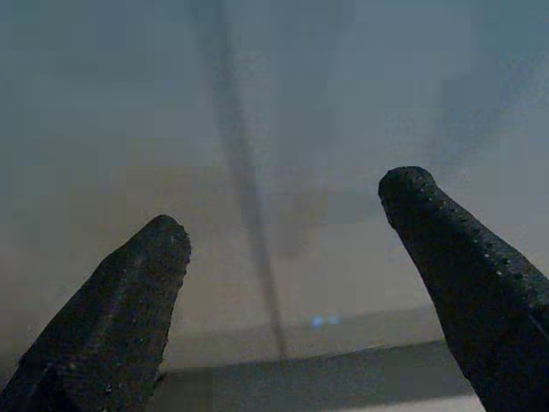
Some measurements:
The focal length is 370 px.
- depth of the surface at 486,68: 6 inches
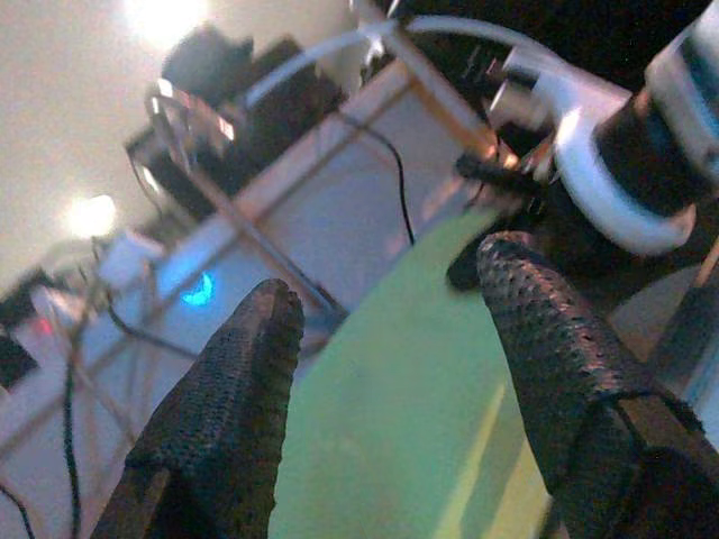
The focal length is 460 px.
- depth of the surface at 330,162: 25 inches
